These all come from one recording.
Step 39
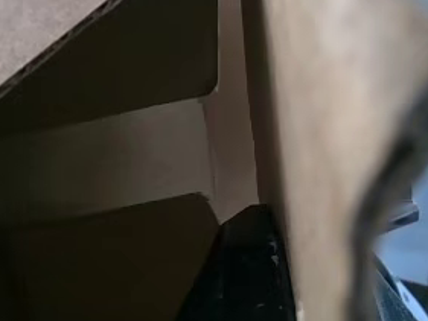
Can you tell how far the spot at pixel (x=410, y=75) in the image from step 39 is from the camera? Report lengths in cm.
about 6.8 centimetres
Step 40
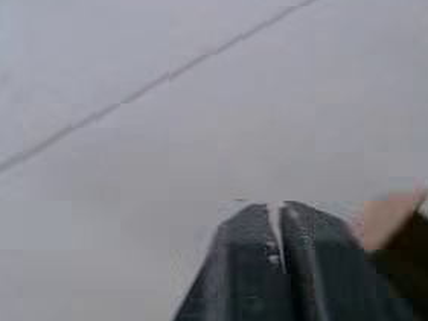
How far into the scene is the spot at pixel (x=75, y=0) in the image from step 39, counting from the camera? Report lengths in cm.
about 6.1 centimetres
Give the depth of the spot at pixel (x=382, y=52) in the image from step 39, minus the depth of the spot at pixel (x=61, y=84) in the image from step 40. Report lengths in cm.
-28.4 centimetres
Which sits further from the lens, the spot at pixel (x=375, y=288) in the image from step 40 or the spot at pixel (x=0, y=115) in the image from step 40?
the spot at pixel (x=0, y=115) in the image from step 40
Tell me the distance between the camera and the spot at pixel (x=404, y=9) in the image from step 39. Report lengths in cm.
about 7.4 centimetres
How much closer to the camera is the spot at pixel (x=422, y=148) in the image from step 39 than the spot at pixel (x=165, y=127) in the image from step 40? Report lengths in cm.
28.7 centimetres
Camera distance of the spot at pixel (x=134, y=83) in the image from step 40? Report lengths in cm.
about 37.7 centimetres
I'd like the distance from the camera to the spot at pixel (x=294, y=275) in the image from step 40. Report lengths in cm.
about 7.2 centimetres
